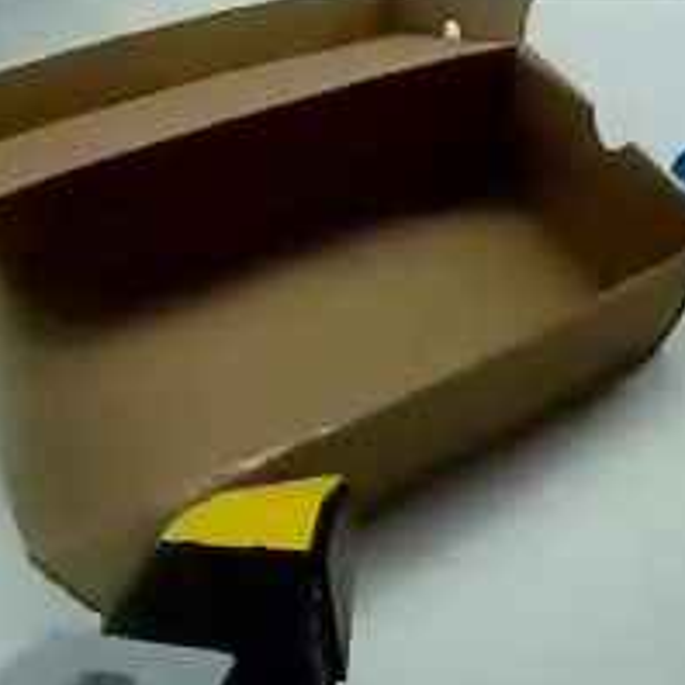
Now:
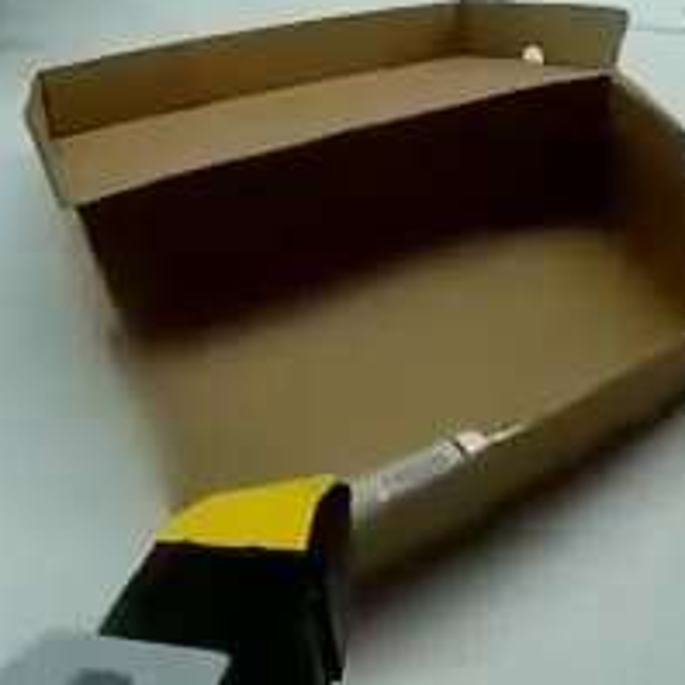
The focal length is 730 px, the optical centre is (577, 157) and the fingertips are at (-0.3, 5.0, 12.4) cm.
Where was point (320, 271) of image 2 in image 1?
[231, 257]
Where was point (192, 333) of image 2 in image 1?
[111, 320]
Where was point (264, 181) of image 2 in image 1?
[152, 172]
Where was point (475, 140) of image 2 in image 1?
[374, 119]
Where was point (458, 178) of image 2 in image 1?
[360, 159]
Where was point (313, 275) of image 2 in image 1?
[224, 260]
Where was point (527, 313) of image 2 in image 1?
[436, 291]
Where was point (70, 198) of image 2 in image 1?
out of view
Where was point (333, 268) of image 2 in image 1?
[245, 253]
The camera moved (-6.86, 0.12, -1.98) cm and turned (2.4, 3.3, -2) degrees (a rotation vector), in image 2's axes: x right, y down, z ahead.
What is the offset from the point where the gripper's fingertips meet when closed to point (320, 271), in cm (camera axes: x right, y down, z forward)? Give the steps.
Same point in image 1: (231, 257)
Lens distortion: too large to triangulate
Estimated depth ≈ 34.6 cm
Right of the camera ≈ -12.9 cm
Down from the camera ≈ 5.7 cm
Offset = (right, down, depth) − fingertips = (-12.9, 5.7, 34.6) − (-0.3, 5.0, 12.4) = (-12.6, 0.7, 22.2) cm
Between the fingers? no
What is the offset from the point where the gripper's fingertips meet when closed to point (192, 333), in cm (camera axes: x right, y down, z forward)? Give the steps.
Same point in image 1: (111, 320)
Lens distortion: too large to triangulate
Estimated depth ≈ 29.5 cm
Right of the camera ≈ -17.7 cm
Down from the camera ≈ 8.1 cm
Offset = (right, down, depth) − fingertips = (-17.7, 8.1, 29.5) − (-0.3, 5.0, 12.4) = (-17.4, 3.1, 17.1) cm
Between the fingers? no
